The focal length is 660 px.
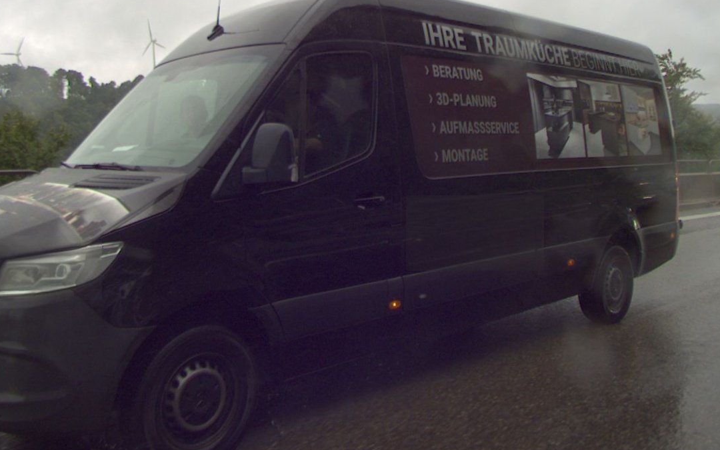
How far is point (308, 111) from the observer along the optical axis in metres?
3.60

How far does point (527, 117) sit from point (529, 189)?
0.54m

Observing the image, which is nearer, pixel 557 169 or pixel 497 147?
pixel 497 147

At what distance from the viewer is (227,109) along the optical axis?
15.7ft

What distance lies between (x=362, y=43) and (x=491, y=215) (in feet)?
5.26

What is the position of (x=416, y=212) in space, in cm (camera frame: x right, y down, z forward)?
(34, -8, 411)

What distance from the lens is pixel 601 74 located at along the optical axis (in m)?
5.94

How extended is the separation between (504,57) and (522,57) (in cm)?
13

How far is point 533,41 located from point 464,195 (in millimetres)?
1679

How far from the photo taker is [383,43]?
3934 millimetres

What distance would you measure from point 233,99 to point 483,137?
185cm

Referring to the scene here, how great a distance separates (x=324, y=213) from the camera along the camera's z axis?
361 centimetres

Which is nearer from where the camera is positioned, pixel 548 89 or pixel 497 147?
pixel 497 147

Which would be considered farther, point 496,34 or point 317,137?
point 496,34

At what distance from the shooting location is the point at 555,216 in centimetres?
516

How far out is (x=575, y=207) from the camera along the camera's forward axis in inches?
210

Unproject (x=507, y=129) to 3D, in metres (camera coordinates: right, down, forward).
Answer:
(1.06, -0.67, 4.85)

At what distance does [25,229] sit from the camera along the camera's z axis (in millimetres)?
3315

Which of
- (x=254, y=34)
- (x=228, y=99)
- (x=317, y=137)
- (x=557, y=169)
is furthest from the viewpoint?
(x=557, y=169)

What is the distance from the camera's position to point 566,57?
5.59 metres

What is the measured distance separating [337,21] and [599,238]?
312 cm

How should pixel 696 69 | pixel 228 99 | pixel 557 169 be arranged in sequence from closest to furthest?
pixel 228 99
pixel 557 169
pixel 696 69

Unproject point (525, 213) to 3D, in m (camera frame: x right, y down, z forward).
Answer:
(1.18, -0.08, 4.87)
